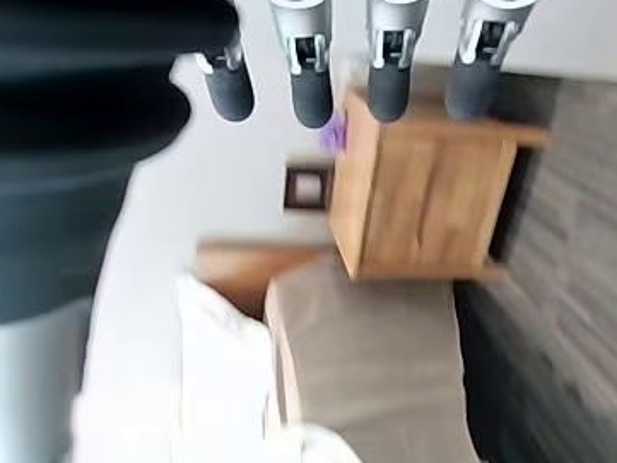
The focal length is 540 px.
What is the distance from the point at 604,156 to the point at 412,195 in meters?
0.38

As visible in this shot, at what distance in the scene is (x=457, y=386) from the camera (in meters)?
1.10

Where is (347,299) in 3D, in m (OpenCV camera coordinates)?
(0.101, 0.172, 1.358)

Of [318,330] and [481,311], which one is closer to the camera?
[318,330]

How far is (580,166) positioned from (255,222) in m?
0.81

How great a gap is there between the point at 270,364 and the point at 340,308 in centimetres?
21.5

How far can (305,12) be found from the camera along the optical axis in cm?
14.1

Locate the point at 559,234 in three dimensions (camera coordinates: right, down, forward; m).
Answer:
(0.532, 0.007, 1.141)

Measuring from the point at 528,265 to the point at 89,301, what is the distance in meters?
1.27

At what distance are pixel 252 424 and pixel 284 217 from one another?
543mm

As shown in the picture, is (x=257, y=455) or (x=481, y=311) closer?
(x=257, y=455)

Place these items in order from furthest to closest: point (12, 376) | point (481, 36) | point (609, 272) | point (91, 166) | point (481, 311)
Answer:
point (481, 311) > point (609, 272) > point (481, 36) > point (12, 376) > point (91, 166)

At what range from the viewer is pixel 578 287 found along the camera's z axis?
108.3cm

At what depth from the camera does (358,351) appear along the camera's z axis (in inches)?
47.06

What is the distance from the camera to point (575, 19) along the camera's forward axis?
2.731 feet

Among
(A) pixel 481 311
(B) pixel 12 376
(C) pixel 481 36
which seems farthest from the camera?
(A) pixel 481 311

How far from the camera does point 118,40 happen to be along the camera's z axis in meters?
0.06

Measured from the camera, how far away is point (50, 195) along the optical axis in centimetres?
7.3

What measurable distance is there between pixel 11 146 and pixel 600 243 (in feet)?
3.70

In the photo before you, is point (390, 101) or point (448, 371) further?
point (448, 371)

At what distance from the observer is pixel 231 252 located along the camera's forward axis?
1494 millimetres

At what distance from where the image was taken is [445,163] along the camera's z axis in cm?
117.0

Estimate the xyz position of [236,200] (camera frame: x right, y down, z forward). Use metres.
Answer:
(-0.193, -0.083, 1.455)
